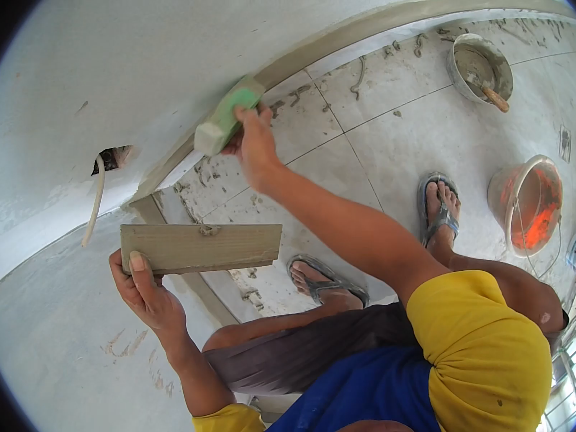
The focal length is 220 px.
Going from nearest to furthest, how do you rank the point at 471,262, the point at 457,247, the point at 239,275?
the point at 471,262 < the point at 457,247 < the point at 239,275

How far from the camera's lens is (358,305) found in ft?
1.85

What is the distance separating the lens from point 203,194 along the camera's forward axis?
2.125 feet

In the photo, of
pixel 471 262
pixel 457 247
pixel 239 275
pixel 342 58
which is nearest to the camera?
pixel 471 262

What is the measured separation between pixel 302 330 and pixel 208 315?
0.34 meters

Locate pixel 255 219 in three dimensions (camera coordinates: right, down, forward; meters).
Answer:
(-0.092, 0.010, 0.623)

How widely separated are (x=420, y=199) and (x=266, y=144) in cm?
40.4

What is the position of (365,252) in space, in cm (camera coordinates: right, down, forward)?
(10.4, 4.8, 28.2)

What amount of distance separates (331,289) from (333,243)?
0.30 meters

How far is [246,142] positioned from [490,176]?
2.000ft

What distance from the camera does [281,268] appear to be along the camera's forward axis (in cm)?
65.7

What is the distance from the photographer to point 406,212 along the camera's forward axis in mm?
503

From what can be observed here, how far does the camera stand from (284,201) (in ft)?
0.97

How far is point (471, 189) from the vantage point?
0.43m

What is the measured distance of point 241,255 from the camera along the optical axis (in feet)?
0.87

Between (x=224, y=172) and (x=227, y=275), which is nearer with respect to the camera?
(x=224, y=172)

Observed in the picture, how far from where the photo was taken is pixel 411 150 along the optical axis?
1.477 ft

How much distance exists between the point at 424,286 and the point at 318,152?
39.9 cm

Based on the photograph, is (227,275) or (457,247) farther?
(227,275)

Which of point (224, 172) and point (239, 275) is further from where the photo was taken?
point (239, 275)

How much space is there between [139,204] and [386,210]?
0.67 metres

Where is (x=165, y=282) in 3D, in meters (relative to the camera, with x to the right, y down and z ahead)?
(-0.334, 0.178, 0.515)

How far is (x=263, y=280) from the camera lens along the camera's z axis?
69.6cm
